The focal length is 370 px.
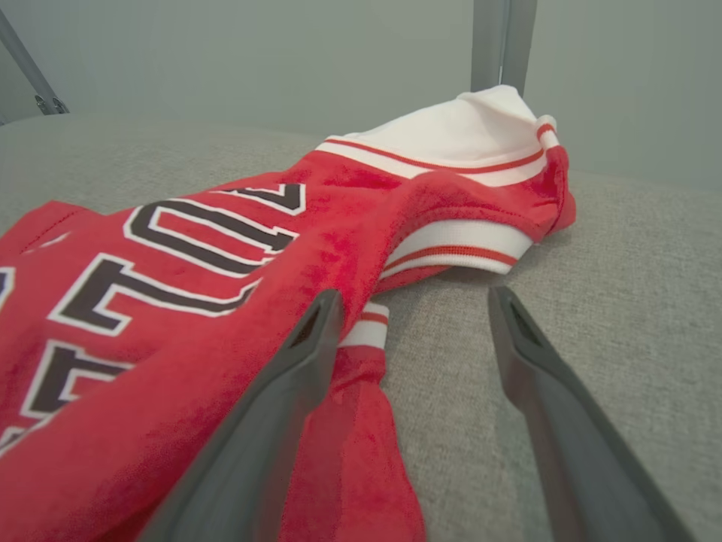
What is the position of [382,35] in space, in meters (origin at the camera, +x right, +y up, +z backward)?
(0.029, 0.313, -0.489)

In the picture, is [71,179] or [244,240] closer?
[244,240]

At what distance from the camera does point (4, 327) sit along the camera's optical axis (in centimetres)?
11.8

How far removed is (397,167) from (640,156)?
0.438m

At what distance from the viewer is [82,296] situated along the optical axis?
0.399ft

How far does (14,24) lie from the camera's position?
2.638 feet

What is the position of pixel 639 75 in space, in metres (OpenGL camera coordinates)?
(0.322, 0.227, -0.391)

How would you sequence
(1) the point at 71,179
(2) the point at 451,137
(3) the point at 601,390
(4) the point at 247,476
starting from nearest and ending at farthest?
(4) the point at 247,476 → (3) the point at 601,390 → (2) the point at 451,137 → (1) the point at 71,179

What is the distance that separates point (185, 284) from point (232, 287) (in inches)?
0.59

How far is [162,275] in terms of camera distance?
0.132m

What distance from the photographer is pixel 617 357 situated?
116 mm

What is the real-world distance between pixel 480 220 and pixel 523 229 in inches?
0.77

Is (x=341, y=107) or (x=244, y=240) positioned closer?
(x=244, y=240)

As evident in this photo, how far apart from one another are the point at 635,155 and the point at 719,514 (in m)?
0.504

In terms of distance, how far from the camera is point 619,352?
117mm

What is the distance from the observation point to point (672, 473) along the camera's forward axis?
0.090 meters

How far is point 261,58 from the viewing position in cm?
59.7

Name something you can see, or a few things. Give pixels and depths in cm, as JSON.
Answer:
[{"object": "red cloth", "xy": [147, 301], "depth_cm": 12.5}]
